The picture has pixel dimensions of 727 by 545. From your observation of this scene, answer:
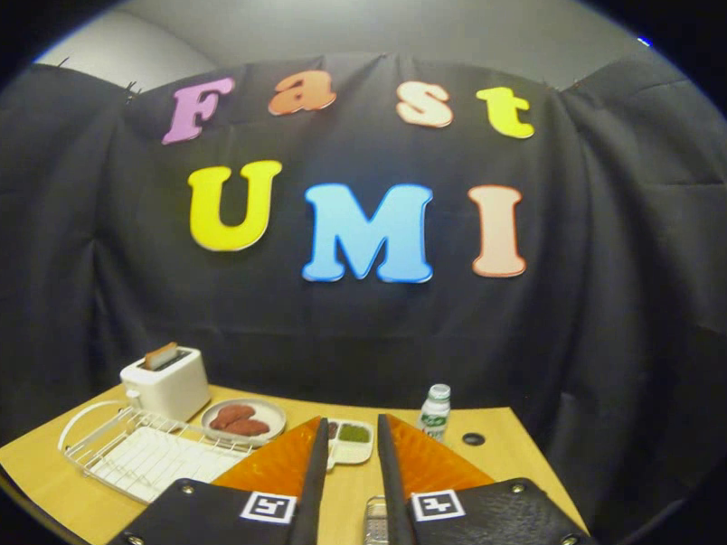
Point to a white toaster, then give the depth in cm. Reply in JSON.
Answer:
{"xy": [165, 383], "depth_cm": 47.3}

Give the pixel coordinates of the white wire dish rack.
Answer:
(136, 454)

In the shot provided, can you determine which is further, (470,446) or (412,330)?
(412,330)

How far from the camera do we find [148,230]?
798 mm

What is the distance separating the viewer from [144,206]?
31.28 inches

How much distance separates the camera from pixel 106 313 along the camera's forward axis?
778 mm

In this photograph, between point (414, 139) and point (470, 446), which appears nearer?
point (470, 446)

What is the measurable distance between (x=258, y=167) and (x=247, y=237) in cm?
24.2

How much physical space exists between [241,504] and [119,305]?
1122 millimetres

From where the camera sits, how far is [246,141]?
2.578 ft

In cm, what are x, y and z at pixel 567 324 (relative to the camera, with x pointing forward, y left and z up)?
(73.6, -62.4, -16.0)

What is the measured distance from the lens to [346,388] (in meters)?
0.805

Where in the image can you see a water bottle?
(435, 410)

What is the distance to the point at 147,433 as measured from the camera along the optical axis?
405 millimetres

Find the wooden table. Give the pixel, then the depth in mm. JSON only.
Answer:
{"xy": [512, 473], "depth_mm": 388}

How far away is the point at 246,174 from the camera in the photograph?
790mm

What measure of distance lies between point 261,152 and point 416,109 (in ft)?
1.593

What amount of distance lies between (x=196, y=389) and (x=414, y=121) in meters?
1.029

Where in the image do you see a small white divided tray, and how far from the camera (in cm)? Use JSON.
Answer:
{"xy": [350, 442], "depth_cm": 51.6}

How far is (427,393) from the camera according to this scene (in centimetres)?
80.1

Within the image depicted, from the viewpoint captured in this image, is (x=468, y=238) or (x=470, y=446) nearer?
(x=470, y=446)

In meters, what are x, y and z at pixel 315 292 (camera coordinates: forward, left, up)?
(0.798, 0.132, -0.061)
